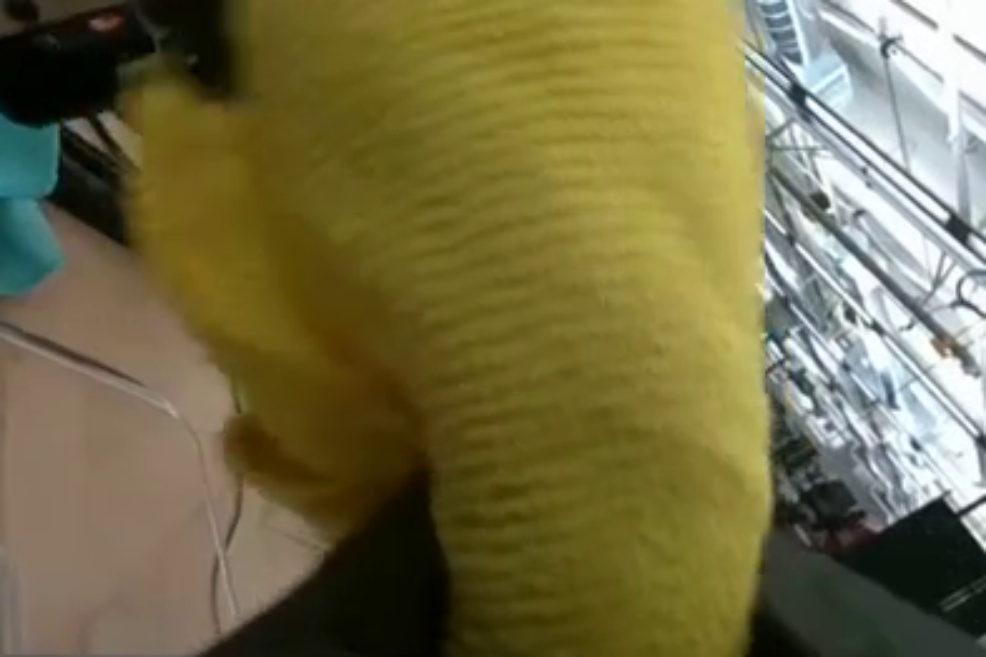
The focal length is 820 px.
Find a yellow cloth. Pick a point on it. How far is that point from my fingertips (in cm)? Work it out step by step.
Where the fingertips would meet: pixel (549, 485), depth ≈ 10.9 cm
Yellow cloth: pixel (450, 229), depth ≈ 6.9 cm
Ahead = object depth - fingertip depth = 6.9 - 10.9 = -4.0 cm
Right of the fingertips ≈ -1.2 cm
Down from the fingertips ≈ -2.8 cm
Distance = √(ahead² + right² + down²) = √((-4.0)² + (-1.2)² + (-2.8)²) = 5.0 cm
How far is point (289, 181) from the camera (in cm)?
7.7
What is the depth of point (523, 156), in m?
0.068
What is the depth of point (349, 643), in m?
0.059
